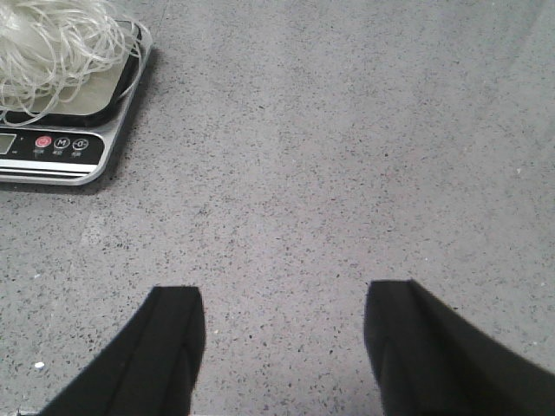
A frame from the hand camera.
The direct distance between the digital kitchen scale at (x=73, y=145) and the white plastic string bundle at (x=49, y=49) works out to 8.3 centimetres.
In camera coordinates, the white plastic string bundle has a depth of 35.1 centimetres.
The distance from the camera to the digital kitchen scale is 33.9 centimetres.
